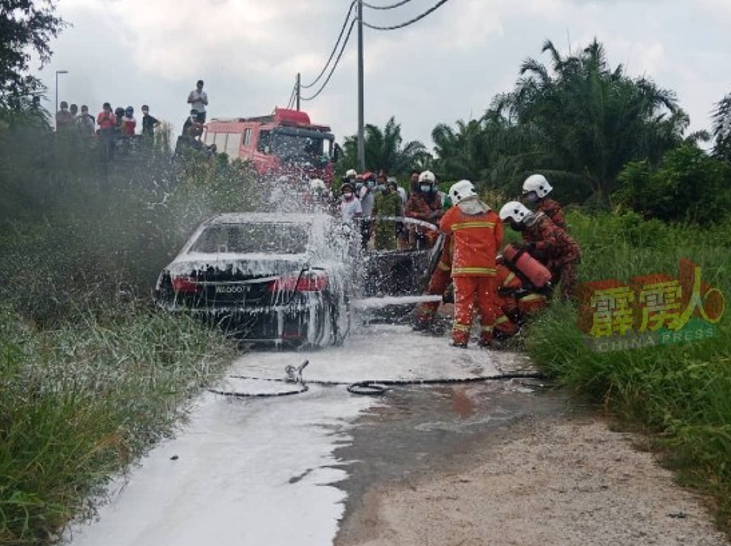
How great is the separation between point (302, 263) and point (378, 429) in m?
2.61

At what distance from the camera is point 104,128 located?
62.0 ft

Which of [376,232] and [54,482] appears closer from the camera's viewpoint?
[54,482]

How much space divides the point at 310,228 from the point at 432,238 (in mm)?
3693

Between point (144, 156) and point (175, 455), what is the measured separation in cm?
1254

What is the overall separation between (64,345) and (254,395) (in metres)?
1.40

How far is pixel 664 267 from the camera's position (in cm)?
806

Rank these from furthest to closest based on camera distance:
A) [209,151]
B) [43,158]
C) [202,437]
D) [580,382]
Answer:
[209,151] > [43,158] > [580,382] > [202,437]

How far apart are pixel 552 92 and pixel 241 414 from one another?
2106 centimetres

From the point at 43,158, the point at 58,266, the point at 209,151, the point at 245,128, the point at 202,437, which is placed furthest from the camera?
the point at 245,128

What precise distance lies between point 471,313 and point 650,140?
17632 millimetres

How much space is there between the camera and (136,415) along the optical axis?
5.43m

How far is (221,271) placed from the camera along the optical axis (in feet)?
27.9

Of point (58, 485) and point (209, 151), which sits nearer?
point (58, 485)

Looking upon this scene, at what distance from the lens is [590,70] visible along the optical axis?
26124 millimetres

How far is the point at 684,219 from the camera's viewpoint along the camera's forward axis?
584 inches

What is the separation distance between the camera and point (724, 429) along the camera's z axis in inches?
185

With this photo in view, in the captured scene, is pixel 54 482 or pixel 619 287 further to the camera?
pixel 619 287

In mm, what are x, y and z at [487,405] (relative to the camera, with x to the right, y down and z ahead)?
(877, 954, 7010)

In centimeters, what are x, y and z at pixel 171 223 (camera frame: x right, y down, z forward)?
(-241, -61, 1200)

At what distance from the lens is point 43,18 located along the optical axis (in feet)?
45.7

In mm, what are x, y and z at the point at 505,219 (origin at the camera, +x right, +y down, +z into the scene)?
(1361, -519, 9413)

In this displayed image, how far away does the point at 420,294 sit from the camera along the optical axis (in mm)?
10934
